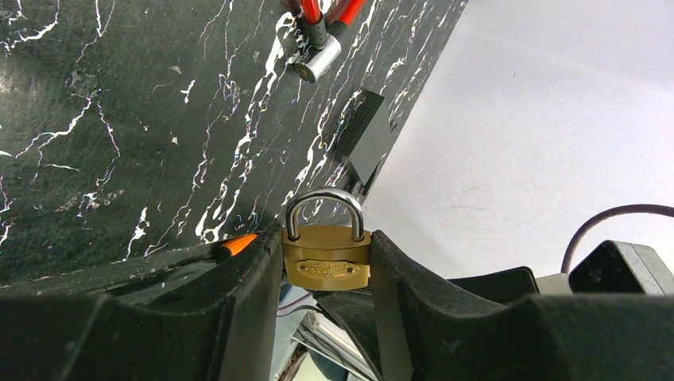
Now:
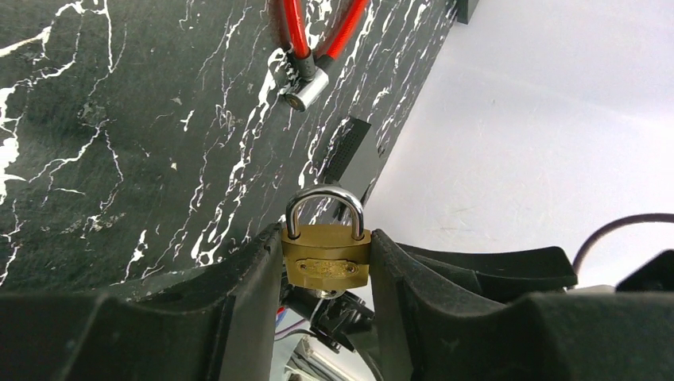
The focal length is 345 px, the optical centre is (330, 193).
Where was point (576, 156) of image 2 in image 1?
[599, 135]
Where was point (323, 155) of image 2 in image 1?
[334, 129]
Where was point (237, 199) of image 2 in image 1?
[242, 175]
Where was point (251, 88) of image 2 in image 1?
[257, 56]
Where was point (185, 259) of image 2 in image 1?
[189, 236]
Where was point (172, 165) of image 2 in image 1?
[173, 139]
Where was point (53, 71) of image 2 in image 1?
[33, 33]
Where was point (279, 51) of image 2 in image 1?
[288, 16]
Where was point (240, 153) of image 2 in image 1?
[246, 127]
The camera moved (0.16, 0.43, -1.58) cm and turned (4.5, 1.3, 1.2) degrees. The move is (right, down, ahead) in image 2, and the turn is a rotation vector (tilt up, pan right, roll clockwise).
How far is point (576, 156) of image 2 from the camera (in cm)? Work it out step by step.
Match in image 1: (599, 135)
Lens distortion: small
Without the rotation = (599, 135) rotated by (-4.5, -1.3, -1.2) degrees = (583, 158)
Shift in x = 583 - 576 = 7 px, too small to triangulate
Estimated depth ~ 69.6 cm
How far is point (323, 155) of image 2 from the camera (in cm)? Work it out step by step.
Match in image 1: (334, 129)
Lens distortion: small
Without the rotation = (334, 129) rotated by (-4.5, -1.3, -1.2) degrees = (325, 157)
Shift in x = 325 - 323 = 2 px, too small to triangulate
Estimated depth ~ 47.0 cm
